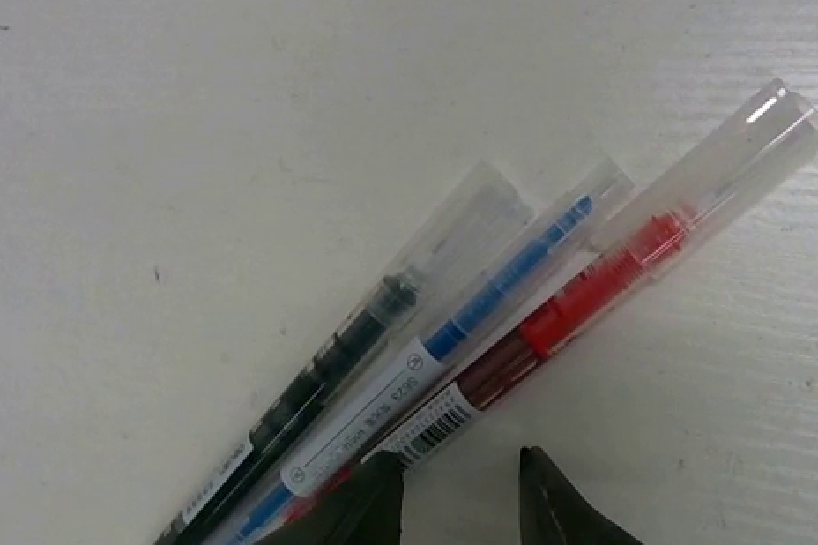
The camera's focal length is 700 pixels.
Teleop check — nudging the hand 3 inches forward, would it still be short of the blue pen at pixel (584,209)?
(a) Yes
(b) No
(b)
The blue pen at pixel (584,209), relative to the gripper: left side or right side?
(a) left
(b) right
(b)
